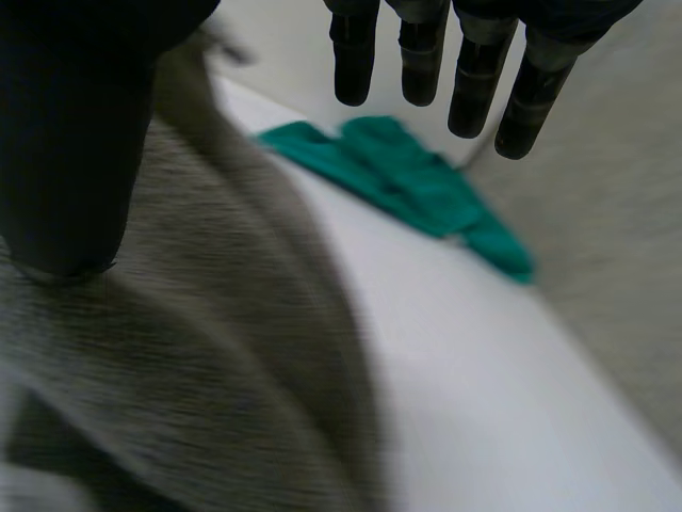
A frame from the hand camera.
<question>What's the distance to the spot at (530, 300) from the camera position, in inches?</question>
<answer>23.1 inches</answer>
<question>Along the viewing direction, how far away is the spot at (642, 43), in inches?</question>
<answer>24.4 inches</answer>
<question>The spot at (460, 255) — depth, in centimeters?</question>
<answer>57.1 centimeters</answer>
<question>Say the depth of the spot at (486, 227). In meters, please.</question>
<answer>0.620 meters</answer>
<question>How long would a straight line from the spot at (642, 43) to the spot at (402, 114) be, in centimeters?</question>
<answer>37.0 centimeters</answer>
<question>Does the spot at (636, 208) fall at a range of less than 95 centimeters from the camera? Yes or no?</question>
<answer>yes</answer>
